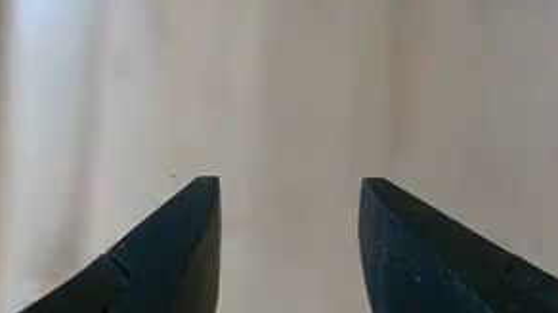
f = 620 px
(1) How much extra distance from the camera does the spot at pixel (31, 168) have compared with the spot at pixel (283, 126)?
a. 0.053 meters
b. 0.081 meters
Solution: a. 0.053 meters
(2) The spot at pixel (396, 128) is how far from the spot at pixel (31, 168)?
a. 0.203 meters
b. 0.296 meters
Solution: a. 0.203 meters
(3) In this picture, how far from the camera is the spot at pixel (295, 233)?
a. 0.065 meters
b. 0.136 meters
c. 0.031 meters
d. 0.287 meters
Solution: d. 0.287 meters
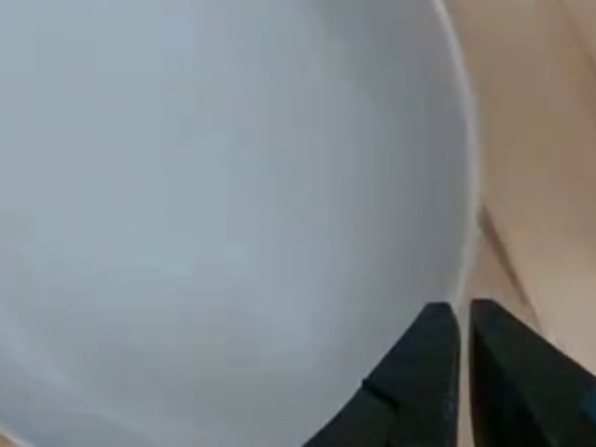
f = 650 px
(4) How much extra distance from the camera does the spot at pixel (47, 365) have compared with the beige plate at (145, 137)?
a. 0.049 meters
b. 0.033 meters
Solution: b. 0.033 meters
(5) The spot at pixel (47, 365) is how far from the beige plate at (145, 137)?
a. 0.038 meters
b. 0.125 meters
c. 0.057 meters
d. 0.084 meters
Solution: d. 0.084 meters
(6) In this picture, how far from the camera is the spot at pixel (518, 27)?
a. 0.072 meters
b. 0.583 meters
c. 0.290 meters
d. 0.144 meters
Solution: d. 0.144 meters
